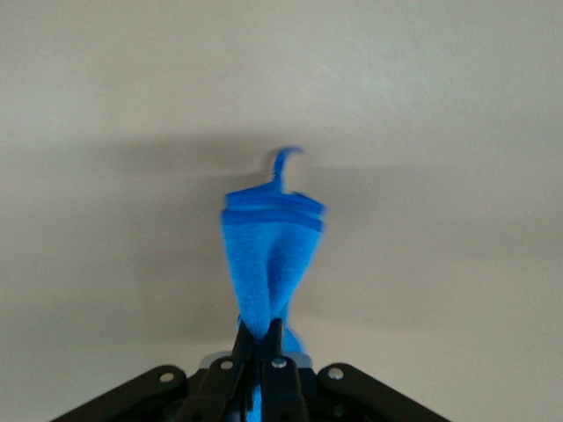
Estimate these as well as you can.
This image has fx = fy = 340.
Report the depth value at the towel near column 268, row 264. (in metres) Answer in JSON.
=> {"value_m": 0.157}
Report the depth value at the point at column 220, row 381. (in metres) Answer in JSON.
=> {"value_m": 0.105}
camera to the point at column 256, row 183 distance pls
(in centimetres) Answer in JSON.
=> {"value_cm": 24.0}
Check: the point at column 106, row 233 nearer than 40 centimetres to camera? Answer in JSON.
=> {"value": true}
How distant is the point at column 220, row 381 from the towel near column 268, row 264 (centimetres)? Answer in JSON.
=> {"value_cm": 6.0}
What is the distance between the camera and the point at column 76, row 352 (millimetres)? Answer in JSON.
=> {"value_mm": 283}
